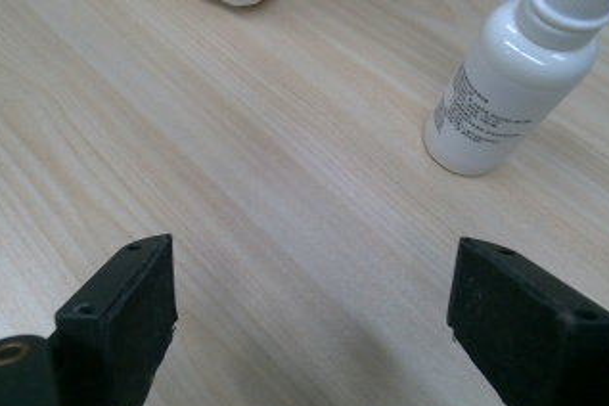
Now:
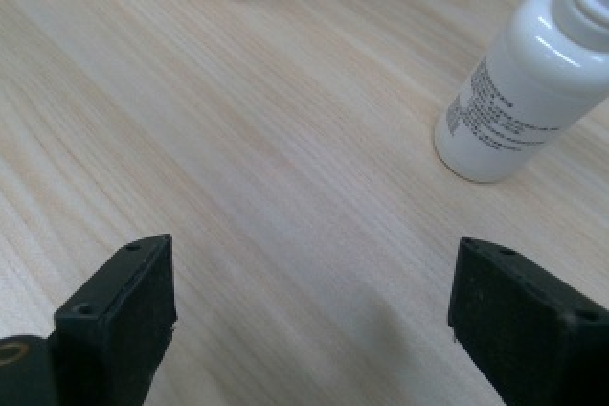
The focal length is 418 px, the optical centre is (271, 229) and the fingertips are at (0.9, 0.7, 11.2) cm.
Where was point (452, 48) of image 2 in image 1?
[439, 58]
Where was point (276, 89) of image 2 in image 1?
[281, 95]
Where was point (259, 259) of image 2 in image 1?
[266, 245]
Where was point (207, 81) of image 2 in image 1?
[219, 90]
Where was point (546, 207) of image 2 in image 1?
[528, 197]
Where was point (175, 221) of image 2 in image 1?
[190, 211]
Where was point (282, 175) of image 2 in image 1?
[286, 171]
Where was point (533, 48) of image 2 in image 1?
[503, 51]
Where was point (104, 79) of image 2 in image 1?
[126, 89]
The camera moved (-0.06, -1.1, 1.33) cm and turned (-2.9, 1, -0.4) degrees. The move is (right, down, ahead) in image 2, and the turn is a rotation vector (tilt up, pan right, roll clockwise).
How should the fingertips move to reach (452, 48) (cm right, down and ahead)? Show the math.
Match in image 1: (439, 58)
Lens distortion: small, but the shift is too small to rely on once the turn is undone
Depth ≈ 16.0 cm
Right of the camera = (x - centre x) * depth / focal length = (452 - 271) * 16.0 / 418 = 6.9 cm
Down from the camera = (y - centre y) * depth / focal length = (48 - 229) * 16.0 / 418 = -6.9 cm
Offset = (right, down, depth) - fingertips = (6.9, -6.9, 16.0) - (0.9, 0.7, 11.2) = (6.0, -7.6, 4.8) cm
Between the fingers? no
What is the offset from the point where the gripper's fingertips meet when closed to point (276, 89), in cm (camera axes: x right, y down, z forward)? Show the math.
Match in image 1: (281, 95)
Lens distortion: small
With the camera's turn undone = (281, 95) rotated by (2.9, -1, 0.4) degrees = (275, 71)
Disparity in y = 71 - 89 = -18 px
Pixels from centre = 71 - 229 = -158 px
Depth = (focal length * move down - pixels from centre * move ahead) / disparity = (418 * (-1.1) - (-158) * 1.33) / (-18) = (-459.8 - (-210.14)) / (-18) = -249.66 / (-18) = 13.9 cm
Right of the camera = (x - centre x) * depth / focal length = (276 - 271) * 13.9 / 418 = 0.2 cm
Down from the camera = (y - centre y) * depth / focal length = (89 - 229) * 13.9 / 418 = -4.7 cm
Offset = (right, down, depth) - fingertips = (0.2, -4.7, 13.9) - (0.9, 0.7, 11.2) = (-0.7, -5.4, 2.7) cm
Between the fingers? no
